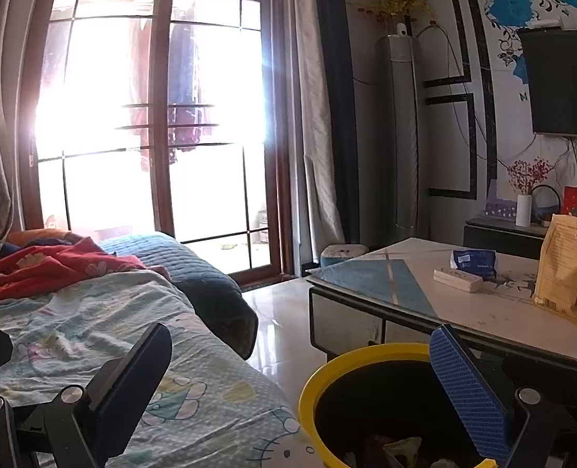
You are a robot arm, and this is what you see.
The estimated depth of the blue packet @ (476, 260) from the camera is 91.3 centimetres.
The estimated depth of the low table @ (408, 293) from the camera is 85.1 centimetres.
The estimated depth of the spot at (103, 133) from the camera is 156.9 centimetres.
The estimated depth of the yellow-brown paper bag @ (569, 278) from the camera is 53.1 centimetres.
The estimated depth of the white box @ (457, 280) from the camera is 84.2 centimetres.
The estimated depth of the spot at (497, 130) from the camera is 184.7 centimetres.
